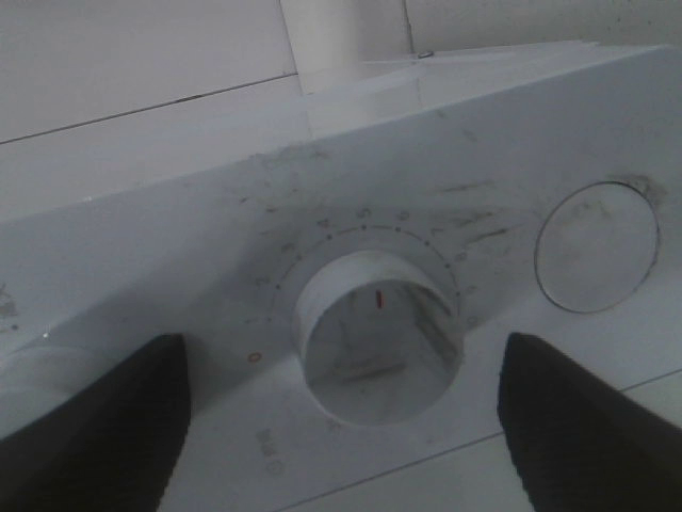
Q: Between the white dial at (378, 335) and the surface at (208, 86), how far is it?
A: Approximately 74.9 centimetres
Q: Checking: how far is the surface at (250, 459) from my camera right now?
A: Approximately 13.8 centimetres
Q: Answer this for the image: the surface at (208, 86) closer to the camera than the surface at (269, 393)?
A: No
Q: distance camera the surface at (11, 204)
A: Approximately 12.1 centimetres
